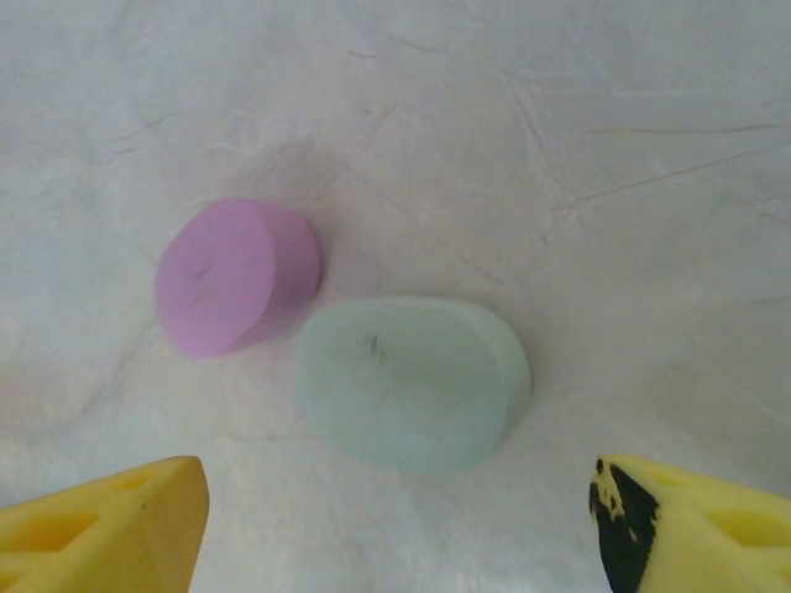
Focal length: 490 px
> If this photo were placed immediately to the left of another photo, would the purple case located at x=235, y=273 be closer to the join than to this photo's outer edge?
no
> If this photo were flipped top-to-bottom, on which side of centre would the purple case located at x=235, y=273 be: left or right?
left
